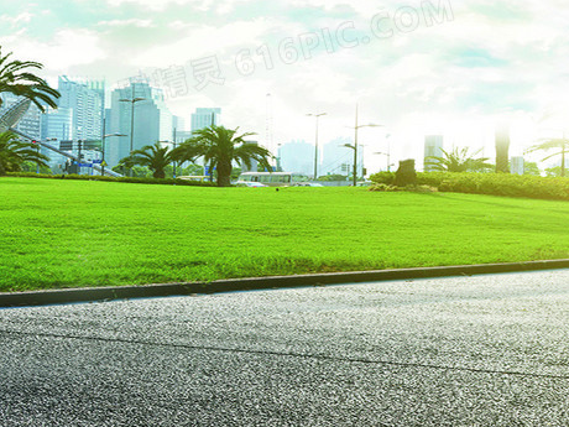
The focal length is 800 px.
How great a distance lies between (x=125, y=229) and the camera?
14.8 meters

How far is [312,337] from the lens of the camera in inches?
253

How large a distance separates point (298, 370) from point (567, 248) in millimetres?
9545

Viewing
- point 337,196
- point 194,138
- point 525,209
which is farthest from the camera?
point 194,138

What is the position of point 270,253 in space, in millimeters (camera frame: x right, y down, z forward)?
(-201, 573, 11677)

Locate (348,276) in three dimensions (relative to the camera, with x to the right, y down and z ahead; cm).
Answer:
(79, 78, 991)

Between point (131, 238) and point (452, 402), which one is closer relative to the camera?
point (452, 402)

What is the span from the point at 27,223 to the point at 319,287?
8.06 meters

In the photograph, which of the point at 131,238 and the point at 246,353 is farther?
the point at 131,238

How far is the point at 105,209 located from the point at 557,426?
16078 millimetres

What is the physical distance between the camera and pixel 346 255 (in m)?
11.6

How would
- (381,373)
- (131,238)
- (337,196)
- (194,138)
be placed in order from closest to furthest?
(381,373)
(131,238)
(337,196)
(194,138)

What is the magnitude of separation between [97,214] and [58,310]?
1028cm

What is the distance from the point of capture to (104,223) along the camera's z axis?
1588 centimetres

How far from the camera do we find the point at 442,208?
24.5m

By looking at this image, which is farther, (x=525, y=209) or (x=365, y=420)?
(x=525, y=209)

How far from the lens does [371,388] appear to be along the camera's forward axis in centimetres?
494

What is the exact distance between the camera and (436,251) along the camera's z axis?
12578 mm

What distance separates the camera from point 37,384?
5.00 meters

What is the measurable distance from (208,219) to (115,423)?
1331cm

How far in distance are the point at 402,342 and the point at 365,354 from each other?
572mm

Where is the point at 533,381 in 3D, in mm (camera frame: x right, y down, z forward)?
(1591, 1071, 5093)

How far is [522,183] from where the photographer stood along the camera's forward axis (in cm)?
3384
